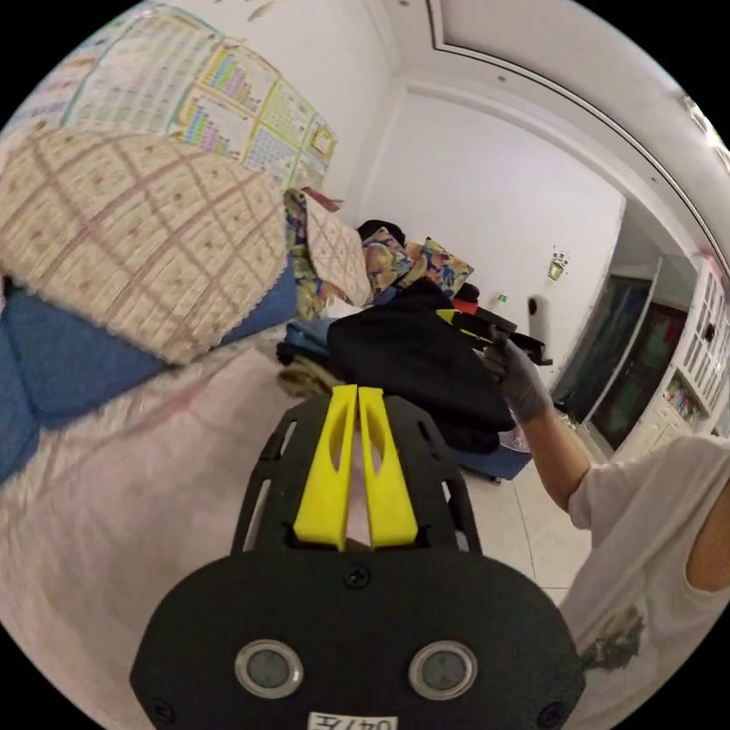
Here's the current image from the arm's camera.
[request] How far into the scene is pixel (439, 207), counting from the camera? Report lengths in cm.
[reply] 292.4
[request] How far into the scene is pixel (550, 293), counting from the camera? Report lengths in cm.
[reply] 301.4
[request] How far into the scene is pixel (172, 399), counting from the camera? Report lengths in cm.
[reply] 63.4
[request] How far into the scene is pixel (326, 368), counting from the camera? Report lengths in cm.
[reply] 100.0
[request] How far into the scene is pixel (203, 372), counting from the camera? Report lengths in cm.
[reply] 81.9
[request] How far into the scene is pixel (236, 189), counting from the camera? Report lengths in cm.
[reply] 86.5
